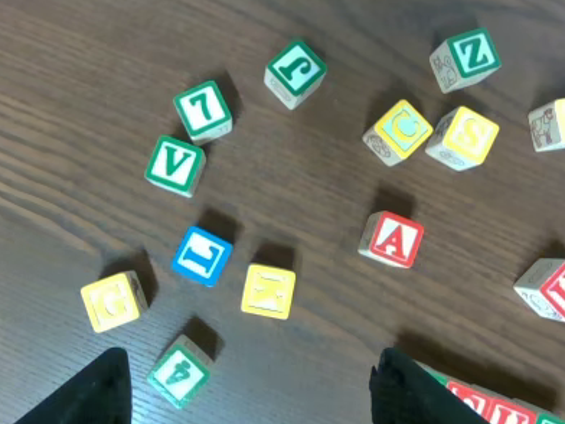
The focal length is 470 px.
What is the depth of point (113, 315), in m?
0.292
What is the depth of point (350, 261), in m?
0.328
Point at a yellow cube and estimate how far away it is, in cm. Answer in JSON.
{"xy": [268, 281], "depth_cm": 29.6}
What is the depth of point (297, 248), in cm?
32.8
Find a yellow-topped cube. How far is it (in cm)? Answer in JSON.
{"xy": [399, 131], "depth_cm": 30.5}
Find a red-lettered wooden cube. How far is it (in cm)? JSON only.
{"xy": [391, 240], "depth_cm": 30.0}
